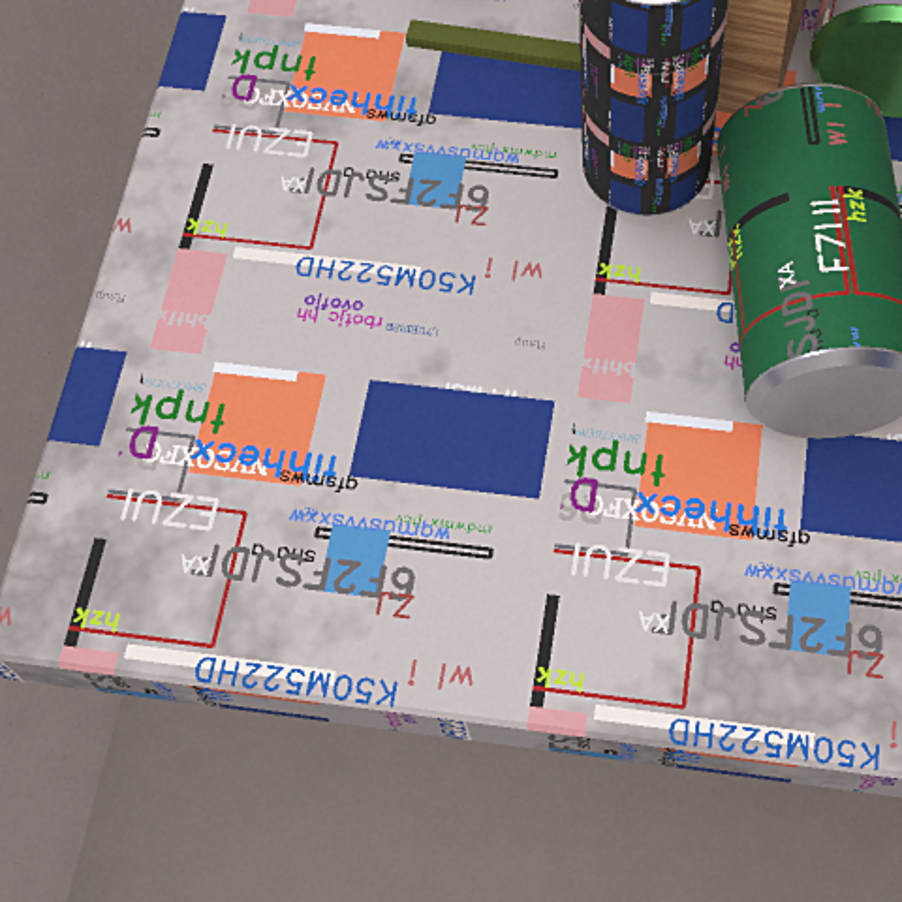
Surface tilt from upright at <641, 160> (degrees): 0
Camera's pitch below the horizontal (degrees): 64
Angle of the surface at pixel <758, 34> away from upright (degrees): 0
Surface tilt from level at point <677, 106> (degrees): 90
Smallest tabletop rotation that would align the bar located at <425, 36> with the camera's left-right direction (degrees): 13
